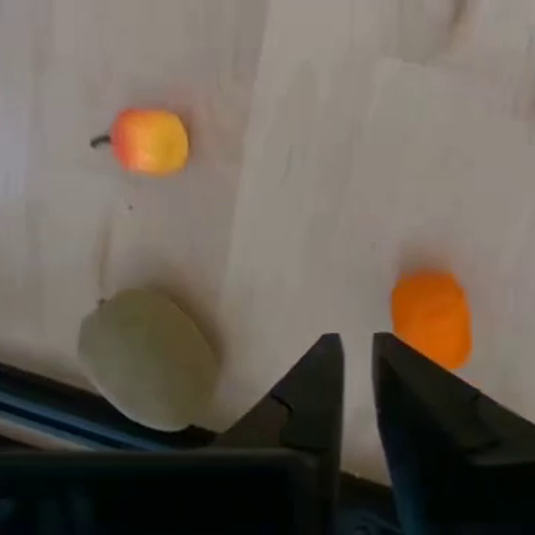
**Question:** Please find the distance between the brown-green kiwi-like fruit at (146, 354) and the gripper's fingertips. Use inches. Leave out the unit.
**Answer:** 5

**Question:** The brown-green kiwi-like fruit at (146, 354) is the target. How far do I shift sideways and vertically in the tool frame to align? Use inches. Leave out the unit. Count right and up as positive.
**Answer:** -3, -2

